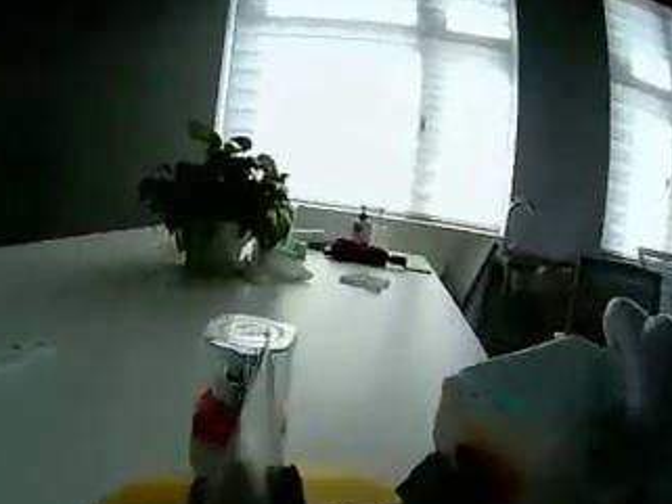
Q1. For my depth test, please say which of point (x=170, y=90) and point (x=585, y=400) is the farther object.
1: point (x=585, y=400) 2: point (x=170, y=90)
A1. 2

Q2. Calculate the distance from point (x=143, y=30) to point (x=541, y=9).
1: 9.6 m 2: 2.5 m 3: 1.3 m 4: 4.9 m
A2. 2

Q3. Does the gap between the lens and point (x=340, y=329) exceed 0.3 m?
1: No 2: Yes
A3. 2

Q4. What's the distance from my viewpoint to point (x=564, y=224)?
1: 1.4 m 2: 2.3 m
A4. 2

